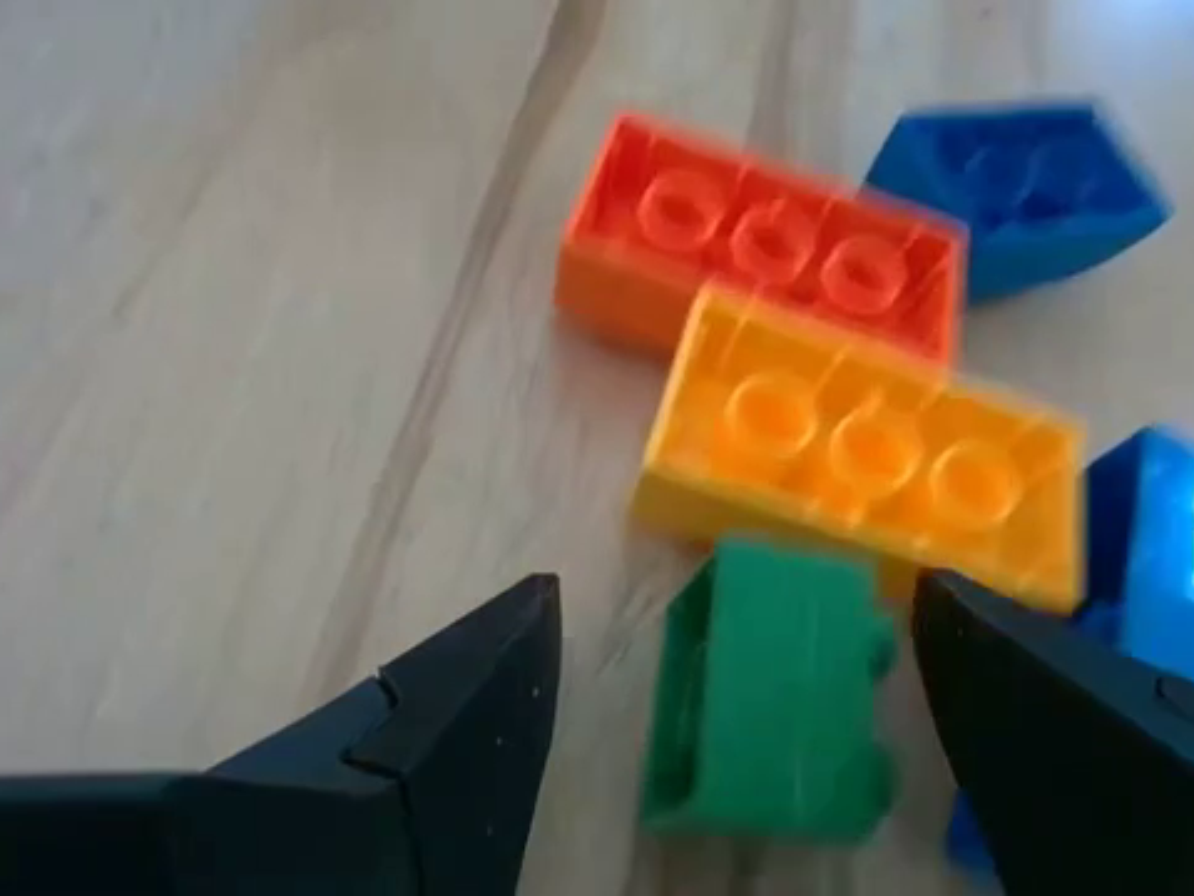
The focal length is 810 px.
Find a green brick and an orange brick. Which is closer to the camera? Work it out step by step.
Green brick: at (767, 690), depth ≈ 8.8 cm
Orange brick: at (759, 242), depth ≈ 13.2 cm
Depths: 8.8 < 13.2
Closer: green brick
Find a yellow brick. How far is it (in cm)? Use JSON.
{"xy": [864, 466], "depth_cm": 11.5}
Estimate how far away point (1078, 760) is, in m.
0.071
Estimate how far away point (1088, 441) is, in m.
0.153
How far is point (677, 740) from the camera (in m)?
0.099
